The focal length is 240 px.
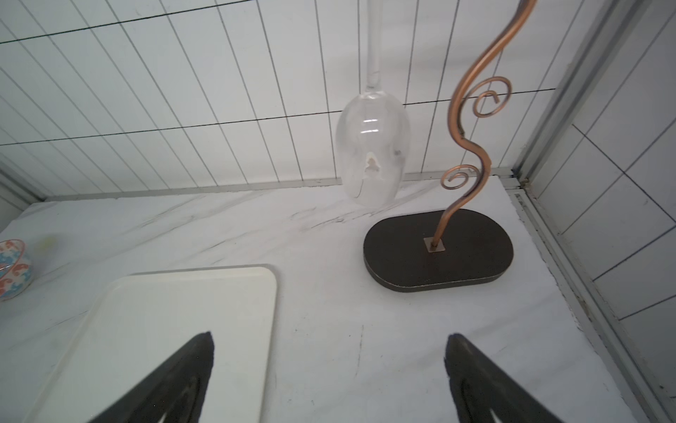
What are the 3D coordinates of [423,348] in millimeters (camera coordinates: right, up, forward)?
(119, -160, 297)

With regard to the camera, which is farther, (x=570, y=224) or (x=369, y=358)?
(x=570, y=224)

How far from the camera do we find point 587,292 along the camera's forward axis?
33.6 centimetres

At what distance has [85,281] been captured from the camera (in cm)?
42.5

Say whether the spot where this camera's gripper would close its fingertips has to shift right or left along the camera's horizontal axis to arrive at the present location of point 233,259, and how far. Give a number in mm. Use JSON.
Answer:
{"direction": "left", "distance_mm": 165}

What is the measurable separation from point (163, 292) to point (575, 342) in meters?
0.57

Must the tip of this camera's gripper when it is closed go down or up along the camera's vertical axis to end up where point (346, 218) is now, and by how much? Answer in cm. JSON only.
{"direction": "up", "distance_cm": 3.9}

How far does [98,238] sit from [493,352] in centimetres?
71.0

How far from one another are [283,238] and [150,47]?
34.9 cm

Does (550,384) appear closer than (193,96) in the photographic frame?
Yes

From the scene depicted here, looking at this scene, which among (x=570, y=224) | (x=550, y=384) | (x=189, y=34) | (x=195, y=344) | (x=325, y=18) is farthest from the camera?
(x=570, y=224)

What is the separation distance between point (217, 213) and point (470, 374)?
49.1 centimetres

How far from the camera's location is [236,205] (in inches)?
19.32

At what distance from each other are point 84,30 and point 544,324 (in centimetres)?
74.7

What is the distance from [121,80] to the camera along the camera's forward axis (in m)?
0.41

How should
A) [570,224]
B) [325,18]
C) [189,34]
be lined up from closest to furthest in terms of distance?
[325,18], [189,34], [570,224]

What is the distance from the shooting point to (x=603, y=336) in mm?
298

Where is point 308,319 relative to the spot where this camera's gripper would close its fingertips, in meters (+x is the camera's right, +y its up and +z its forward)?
(-0.029, -0.092, 0.239)

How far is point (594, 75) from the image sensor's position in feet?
1.10

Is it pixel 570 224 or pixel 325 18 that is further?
pixel 570 224

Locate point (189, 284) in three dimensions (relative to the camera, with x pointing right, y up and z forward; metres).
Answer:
(-0.227, -0.112, 0.388)

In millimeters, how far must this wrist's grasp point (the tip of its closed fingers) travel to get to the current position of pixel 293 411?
249

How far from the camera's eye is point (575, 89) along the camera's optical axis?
0.35 metres

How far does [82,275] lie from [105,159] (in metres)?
0.24

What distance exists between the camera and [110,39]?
0.36m

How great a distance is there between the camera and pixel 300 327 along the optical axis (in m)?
0.33

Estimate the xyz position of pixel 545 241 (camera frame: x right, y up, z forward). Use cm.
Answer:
(35.4, -4.6, 38.4)
